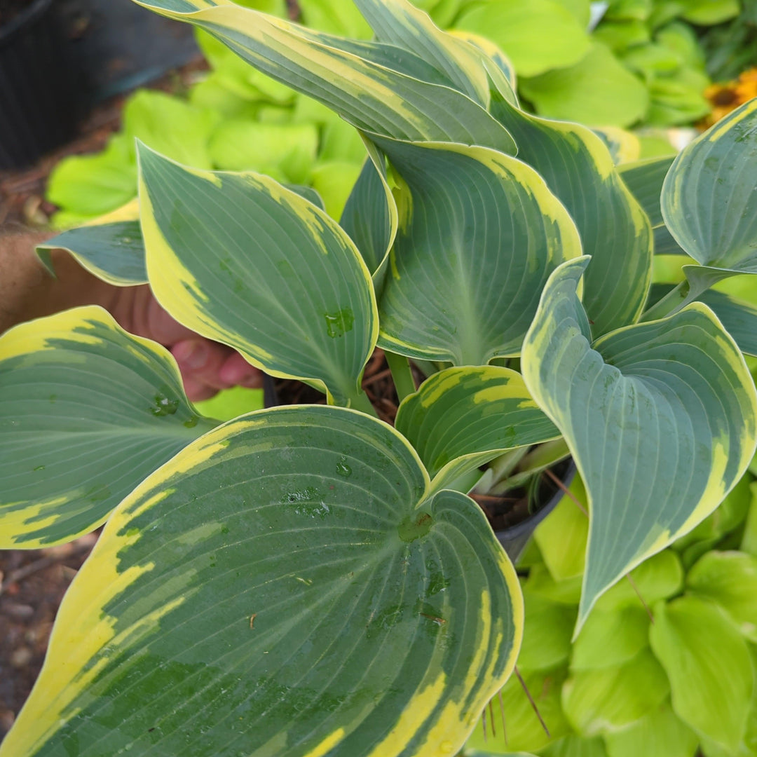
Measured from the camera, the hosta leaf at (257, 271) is 35.3 cm away.
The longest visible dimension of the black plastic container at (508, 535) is 15.9 cm.
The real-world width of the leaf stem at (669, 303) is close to 1.0 cm.
